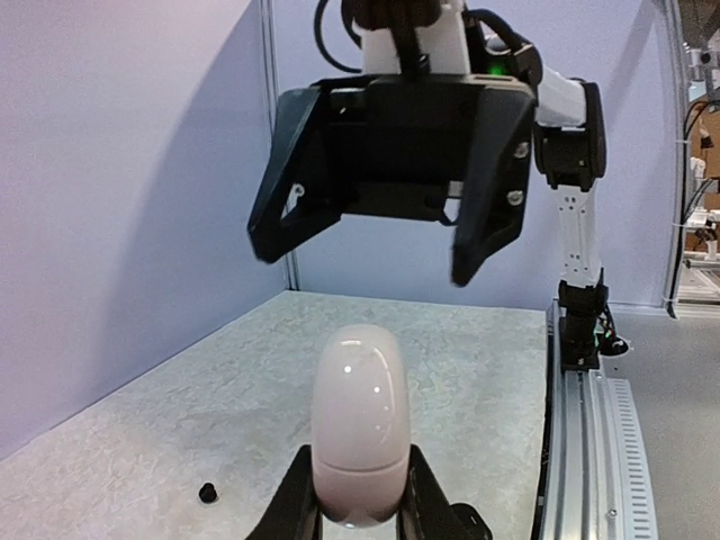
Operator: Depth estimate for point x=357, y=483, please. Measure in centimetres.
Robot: 6.4 centimetres
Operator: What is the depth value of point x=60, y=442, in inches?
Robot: 17.3 inches
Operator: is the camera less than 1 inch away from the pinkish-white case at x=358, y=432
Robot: no
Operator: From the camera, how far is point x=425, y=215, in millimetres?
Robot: 181 millimetres
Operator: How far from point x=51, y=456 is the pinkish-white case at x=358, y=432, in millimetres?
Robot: 637 millimetres
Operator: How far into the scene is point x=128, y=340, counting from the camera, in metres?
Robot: 0.656 metres
